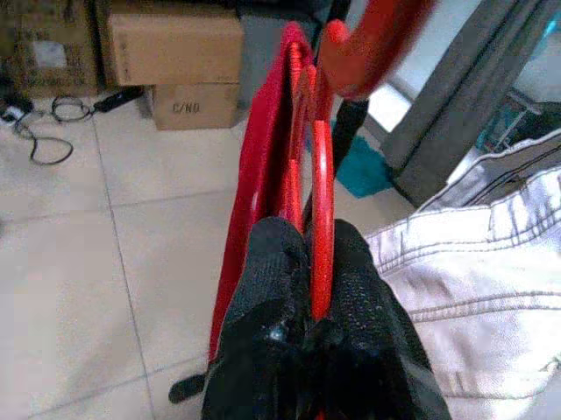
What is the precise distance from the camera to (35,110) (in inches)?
52.09

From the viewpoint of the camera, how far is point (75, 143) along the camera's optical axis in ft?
4.037

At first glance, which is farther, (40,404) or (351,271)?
(40,404)

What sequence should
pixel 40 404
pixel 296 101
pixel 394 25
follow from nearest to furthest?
pixel 394 25 → pixel 296 101 → pixel 40 404

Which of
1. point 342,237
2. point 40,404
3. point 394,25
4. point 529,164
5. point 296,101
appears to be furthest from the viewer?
point 40,404

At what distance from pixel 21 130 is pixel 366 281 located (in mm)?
1517

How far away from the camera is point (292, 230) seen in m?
0.078

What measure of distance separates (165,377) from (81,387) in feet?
0.572

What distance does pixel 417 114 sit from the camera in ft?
3.977

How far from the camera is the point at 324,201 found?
2.54 inches

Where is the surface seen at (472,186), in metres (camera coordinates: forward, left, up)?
(0.318, -0.175, 0.015)

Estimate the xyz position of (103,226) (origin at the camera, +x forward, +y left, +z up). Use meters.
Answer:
(1.019, 0.511, -0.067)

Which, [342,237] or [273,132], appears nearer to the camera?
[342,237]

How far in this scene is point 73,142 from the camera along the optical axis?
1235 mm

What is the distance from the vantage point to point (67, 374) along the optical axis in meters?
0.777

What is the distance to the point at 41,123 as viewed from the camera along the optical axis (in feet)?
4.167

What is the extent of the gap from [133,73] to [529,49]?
119.5 centimetres

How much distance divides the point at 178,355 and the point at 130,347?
0.116 meters

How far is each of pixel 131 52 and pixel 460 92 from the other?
1.053 m

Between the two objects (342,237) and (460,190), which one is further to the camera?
(460,190)

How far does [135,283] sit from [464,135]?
1.071 m

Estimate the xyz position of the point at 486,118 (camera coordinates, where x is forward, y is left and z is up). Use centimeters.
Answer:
(105.2, -62.0, 25.4)

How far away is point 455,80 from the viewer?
1.080 meters
